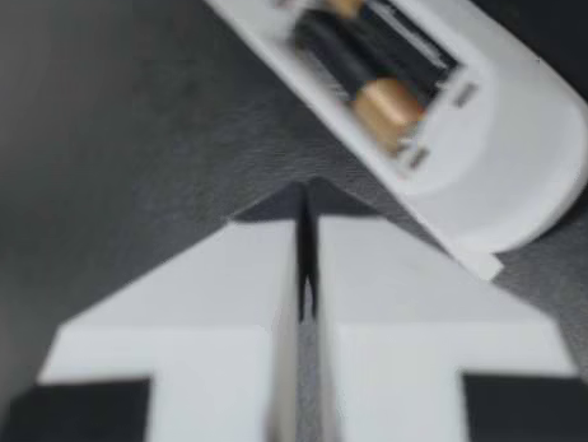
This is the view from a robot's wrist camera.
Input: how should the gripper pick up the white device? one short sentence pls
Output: Grip it gently across its narrow sides, keeping the fingertips off the open compartment so nothing gets knocked loose.
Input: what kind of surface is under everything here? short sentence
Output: It's a dark grey, nearly black surface with a slightly textured look.
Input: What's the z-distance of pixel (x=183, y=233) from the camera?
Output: 11.4 inches, roughly.
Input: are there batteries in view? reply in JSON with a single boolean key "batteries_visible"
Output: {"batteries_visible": true}
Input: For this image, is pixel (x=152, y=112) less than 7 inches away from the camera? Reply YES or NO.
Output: NO
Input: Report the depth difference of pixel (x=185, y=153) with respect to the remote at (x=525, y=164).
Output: The gap is 3.9 inches.
